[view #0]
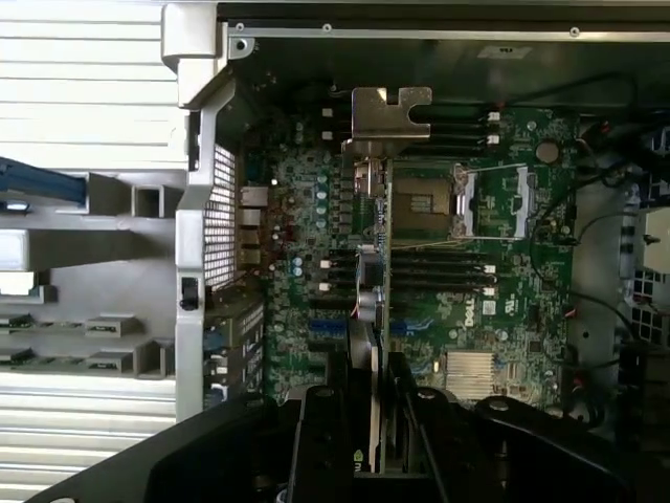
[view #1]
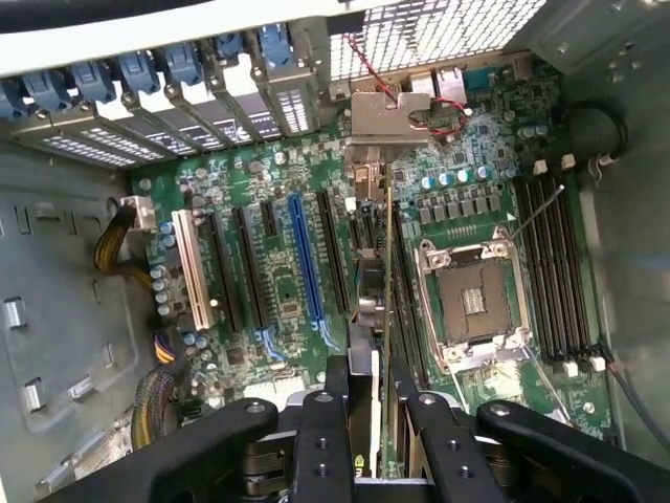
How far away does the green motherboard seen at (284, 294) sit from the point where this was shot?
~30.5 cm
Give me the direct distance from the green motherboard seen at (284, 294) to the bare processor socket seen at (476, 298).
~14.3 cm
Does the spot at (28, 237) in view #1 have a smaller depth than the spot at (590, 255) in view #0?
yes
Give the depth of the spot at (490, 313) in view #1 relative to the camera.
~30.5 cm
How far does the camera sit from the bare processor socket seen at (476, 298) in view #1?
~30.5 cm
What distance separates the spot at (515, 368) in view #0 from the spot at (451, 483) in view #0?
~35.5 cm
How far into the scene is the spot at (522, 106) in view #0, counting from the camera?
~37.0 cm
